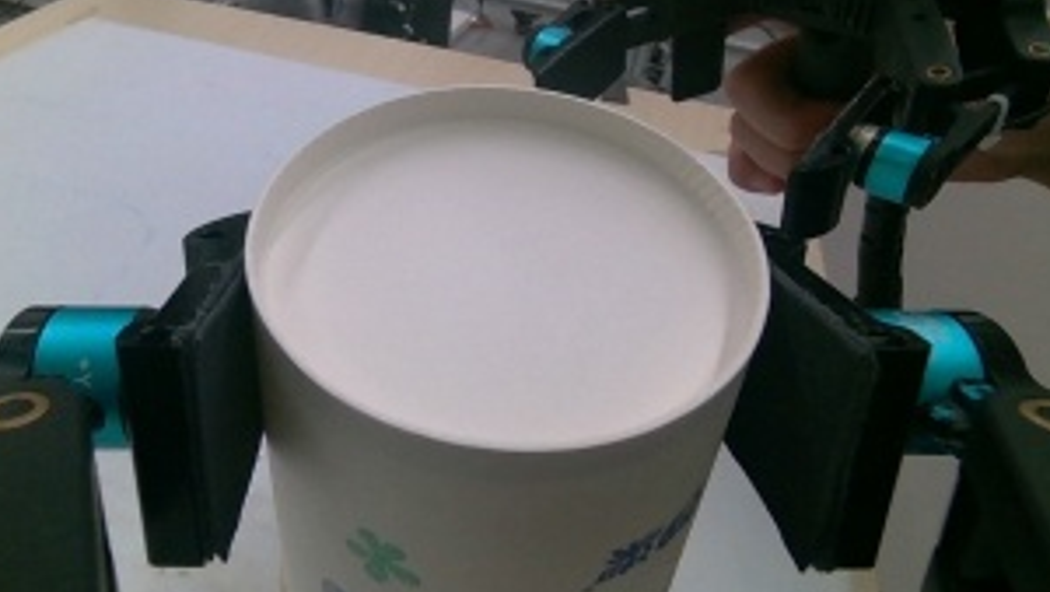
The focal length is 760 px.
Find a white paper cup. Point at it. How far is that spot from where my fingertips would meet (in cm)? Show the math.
Where the fingertips would meet: pixel (481, 308), depth ≈ 11.4 cm
White paper cup: pixel (505, 267), depth ≈ 8.8 cm
Forward = object depth - fingertip depth = 8.8 - 11.4 = -2.6 cm
Right of the fingertips ≈ 0.1 cm
Down from the fingertips ≈ -0.6 cm
Total distance = √(forward² + right² + down²) = √((-2.6)² + 0.1² + (-0.6)²) = 2.7 cm
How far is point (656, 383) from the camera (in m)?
0.077
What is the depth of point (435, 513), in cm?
7.5
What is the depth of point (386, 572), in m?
0.084
